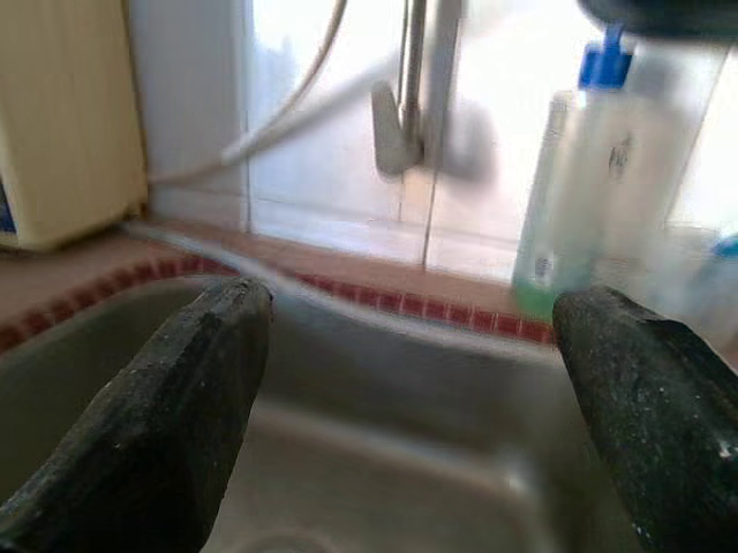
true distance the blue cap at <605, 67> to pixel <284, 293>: 298 mm
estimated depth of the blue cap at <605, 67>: 312 mm
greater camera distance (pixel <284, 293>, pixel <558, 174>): pixel <284, 293>
